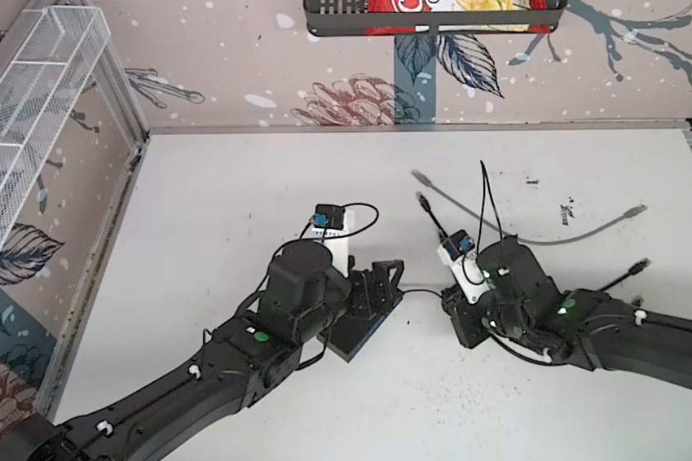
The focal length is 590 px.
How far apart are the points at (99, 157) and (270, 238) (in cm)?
39.0
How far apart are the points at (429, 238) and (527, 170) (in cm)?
26.2
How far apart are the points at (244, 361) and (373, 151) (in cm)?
75.5
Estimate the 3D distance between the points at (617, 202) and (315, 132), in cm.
63.5
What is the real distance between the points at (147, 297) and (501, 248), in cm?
62.1
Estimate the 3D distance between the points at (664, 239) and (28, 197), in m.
1.00
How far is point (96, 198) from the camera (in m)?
1.15
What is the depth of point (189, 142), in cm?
125.8
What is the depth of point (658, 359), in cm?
55.8
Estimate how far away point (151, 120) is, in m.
1.27
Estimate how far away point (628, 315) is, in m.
0.60
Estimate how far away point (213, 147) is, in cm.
123.6
